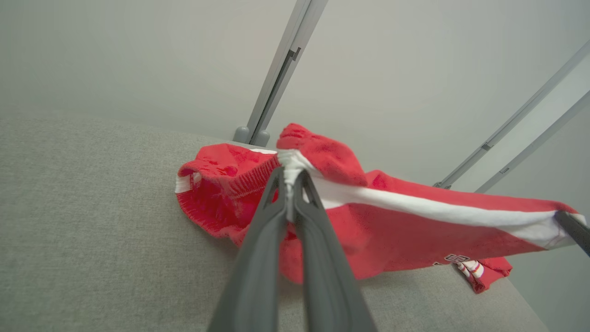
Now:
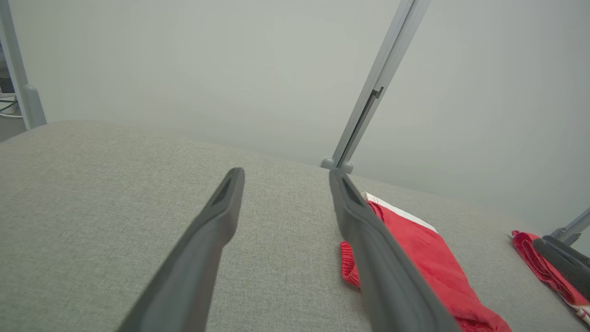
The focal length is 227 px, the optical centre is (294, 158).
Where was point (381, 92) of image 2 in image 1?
[298, 54]
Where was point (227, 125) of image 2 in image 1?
[99, 83]
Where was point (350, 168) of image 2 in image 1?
[267, 136]
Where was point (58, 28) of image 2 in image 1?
out of view
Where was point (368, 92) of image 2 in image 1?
[284, 54]
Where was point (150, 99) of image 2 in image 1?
out of view
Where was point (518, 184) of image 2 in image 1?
[412, 148]
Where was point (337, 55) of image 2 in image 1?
[247, 0]
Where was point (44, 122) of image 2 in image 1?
out of view
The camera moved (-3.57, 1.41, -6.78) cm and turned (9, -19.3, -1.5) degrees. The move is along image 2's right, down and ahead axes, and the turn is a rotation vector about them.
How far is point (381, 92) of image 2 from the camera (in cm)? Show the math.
In image 1: (298, 54)
Lens distortion: small
Without the rotation = (298, 54) rotated by (-9, 19.3, 1.5) degrees = (378, 91)
Disparity in x = 378 - 381 = -3 px, too small to triangulate
Depth ≈ 64.3 cm
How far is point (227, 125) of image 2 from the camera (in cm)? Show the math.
In image 1: (99, 83)
Lens distortion: too large to triangulate
Depth ≈ 69.8 cm
